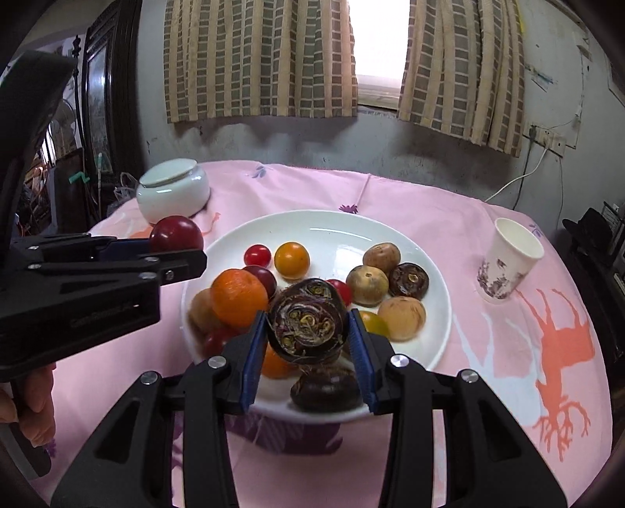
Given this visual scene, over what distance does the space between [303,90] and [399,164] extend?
46.2cm

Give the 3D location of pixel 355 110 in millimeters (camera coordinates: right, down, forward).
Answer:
(170, -538, 762)

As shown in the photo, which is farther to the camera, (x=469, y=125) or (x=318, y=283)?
(x=469, y=125)

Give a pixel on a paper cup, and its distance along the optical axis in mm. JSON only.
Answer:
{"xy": [512, 262], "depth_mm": 181}

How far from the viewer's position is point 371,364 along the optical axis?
78 mm

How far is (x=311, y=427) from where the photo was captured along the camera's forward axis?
142mm

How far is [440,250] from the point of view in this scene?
11.54 inches

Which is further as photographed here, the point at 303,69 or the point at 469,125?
the point at 303,69

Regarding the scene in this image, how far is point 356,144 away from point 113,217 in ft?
2.764

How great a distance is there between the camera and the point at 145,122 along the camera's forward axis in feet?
3.431

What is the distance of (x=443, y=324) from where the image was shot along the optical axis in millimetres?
177

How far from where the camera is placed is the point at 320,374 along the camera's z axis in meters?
0.138

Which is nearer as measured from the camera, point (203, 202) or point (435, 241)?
point (435, 241)

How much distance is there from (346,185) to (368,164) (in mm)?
546

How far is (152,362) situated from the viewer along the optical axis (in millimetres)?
171

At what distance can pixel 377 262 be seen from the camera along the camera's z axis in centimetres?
23.8

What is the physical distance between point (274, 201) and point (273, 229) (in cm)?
9.5

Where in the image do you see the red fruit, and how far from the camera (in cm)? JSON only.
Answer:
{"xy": [177, 233], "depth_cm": 13.5}

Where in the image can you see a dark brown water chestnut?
[307,320]

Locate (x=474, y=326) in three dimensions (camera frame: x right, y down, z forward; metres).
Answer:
(0.173, 0.074, 0.201)
